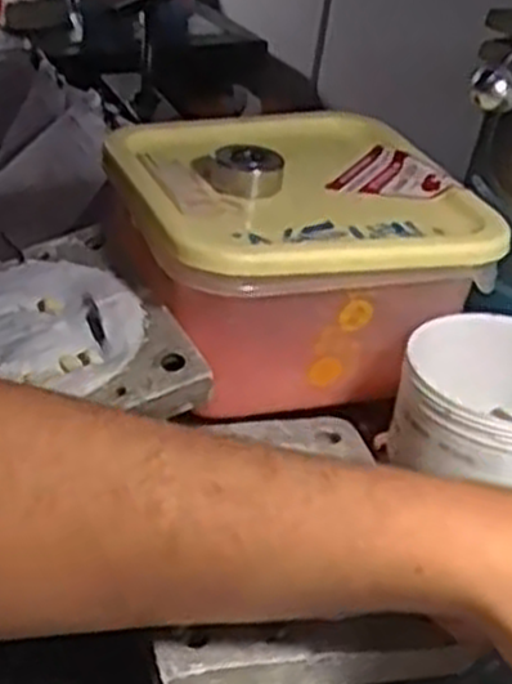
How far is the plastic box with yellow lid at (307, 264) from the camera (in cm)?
53.9
